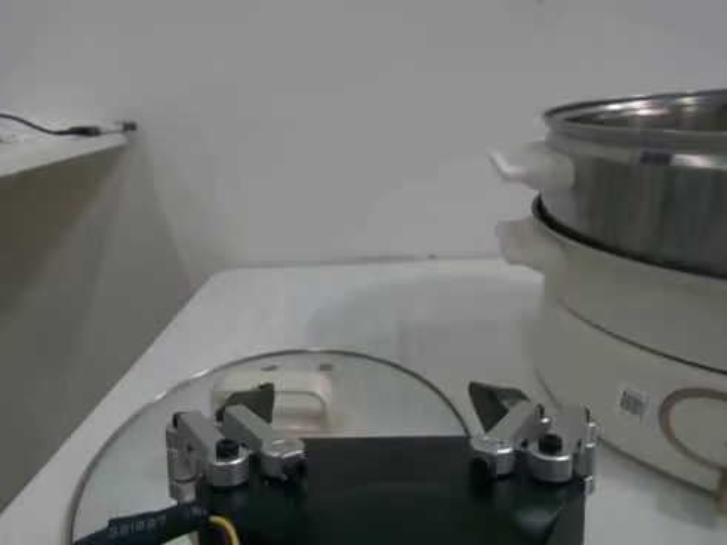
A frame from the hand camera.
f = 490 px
**Compare the depth of pixel column 375, row 88 and pixel column 71, row 496; which is closer to the camera?**
pixel column 71, row 496

**What's the distance to pixel column 348, row 98 from the camera position?**
25.2 in

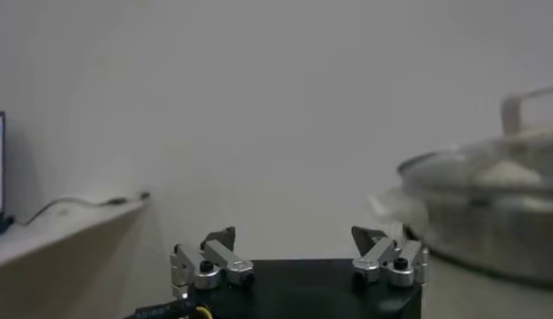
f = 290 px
**Compare the depth of pixel column 217, row 190 and pixel column 472, row 163; which is closer to the camera?**
pixel column 472, row 163

**What's the distance to pixel column 409, row 208 from the camera position?**
10.8 in

